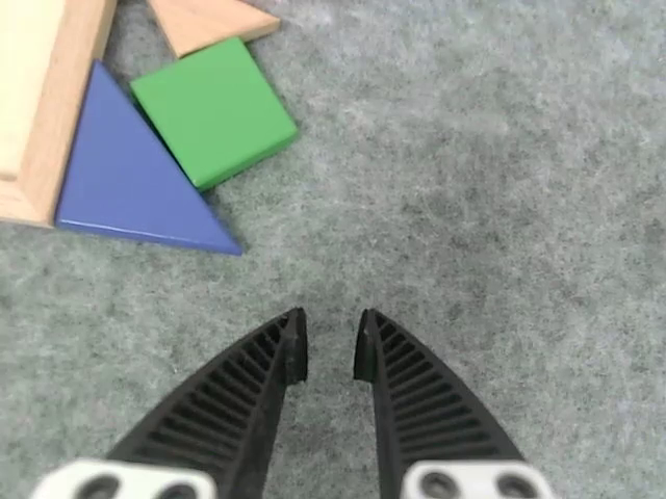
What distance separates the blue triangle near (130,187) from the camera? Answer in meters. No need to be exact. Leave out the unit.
0.13
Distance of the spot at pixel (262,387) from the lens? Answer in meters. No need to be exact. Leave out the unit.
0.10
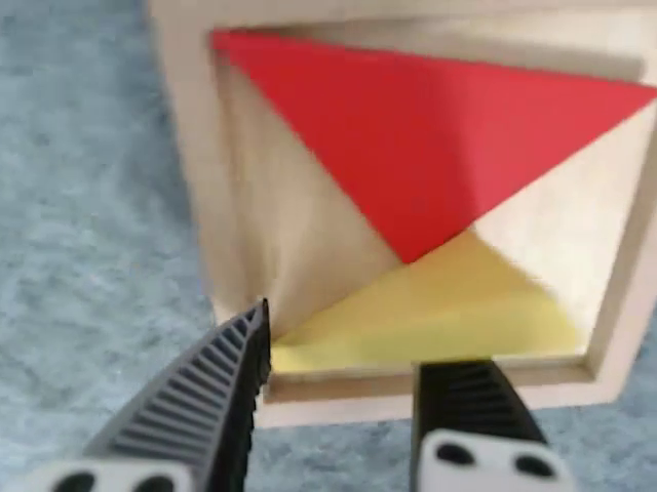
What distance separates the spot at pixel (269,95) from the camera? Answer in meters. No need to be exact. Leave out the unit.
0.10
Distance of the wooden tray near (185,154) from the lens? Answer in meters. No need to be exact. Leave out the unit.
0.11
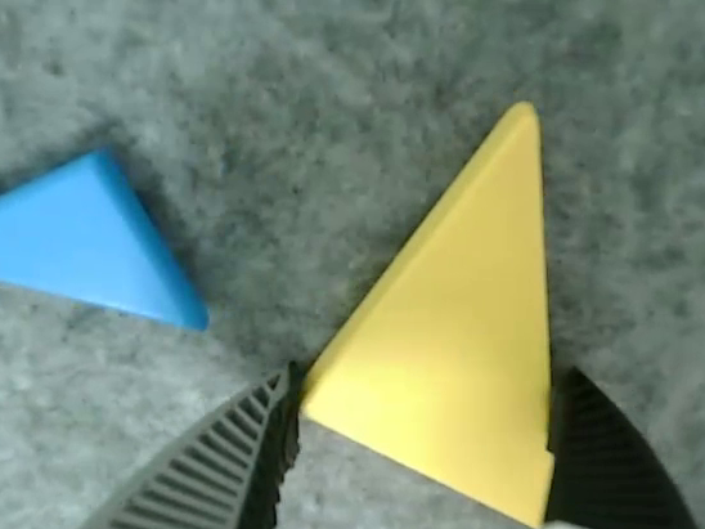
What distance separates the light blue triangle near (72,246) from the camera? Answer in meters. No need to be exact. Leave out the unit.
0.09
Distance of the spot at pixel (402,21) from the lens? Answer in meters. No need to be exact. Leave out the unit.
0.09
